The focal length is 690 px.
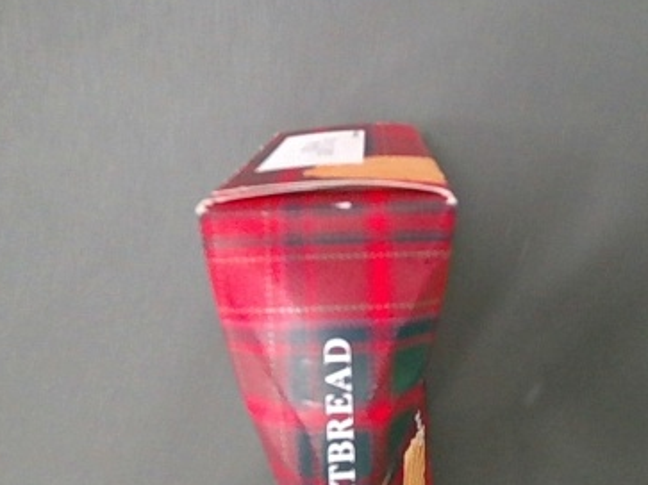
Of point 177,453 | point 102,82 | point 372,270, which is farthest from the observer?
point 177,453

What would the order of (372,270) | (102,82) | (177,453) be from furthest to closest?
(177,453) → (102,82) → (372,270)

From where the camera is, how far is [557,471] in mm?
245

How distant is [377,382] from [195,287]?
133mm

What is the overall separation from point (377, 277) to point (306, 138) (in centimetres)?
4.2

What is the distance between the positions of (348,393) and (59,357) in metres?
0.160

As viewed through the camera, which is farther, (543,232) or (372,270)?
(543,232)

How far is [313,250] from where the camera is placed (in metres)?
0.117

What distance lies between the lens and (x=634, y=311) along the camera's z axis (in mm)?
234

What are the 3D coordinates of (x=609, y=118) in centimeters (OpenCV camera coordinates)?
(9.4, -4.1, 22.3)

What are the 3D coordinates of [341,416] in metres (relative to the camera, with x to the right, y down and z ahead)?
(0.003, 0.030, 0.118)

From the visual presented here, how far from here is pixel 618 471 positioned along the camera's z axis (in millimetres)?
244

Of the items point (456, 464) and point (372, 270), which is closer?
point (372, 270)

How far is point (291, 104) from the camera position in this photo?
22.8cm

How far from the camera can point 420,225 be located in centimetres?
11.7

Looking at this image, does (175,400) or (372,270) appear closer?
(372,270)

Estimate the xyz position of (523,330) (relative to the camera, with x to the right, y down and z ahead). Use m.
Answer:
(0.070, 0.031, 0.237)

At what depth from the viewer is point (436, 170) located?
0.125 metres

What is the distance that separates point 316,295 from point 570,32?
0.151m

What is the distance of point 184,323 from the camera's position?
0.793 ft

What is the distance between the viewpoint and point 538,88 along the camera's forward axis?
0.732 feet

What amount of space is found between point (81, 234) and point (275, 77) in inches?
3.24

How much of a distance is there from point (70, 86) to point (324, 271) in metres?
0.148
